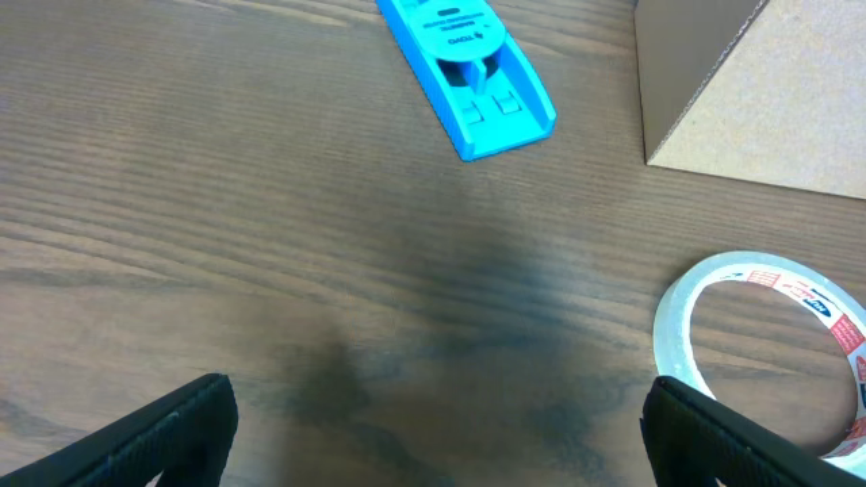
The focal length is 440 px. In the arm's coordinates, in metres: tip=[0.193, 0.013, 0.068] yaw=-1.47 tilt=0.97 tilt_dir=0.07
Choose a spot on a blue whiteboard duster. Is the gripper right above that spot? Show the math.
Blue whiteboard duster: pixel (482, 87)
Going straight down, the gripper lands at: (423, 436)
Offset right in the picture ~ 0.027 m
Offset up in the picture ~ 0.172 m
Picture right, in the arm's axes = (cos(yaw), sin(yaw)) = (cos(-1.47), sin(-1.47)) = (0.101, -0.995)
Picture up, in the arm's axes = (-sin(yaw), cos(yaw)) = (0.995, 0.101)
Move = offset right * picture right + offset up * picture up = 0.027 * (0.101, -0.995) + 0.172 * (0.995, 0.101) = (0.174, -0.009) m
Target = tip + move = (0.193, 0.013) + (0.174, -0.009) = (0.367, 0.004) m
Distance to move = sqrt(0.174**2 + (-0.009)**2) = 0.174 m
Lined up (within 0.02 m)? 0.174 >= 0.02, so no
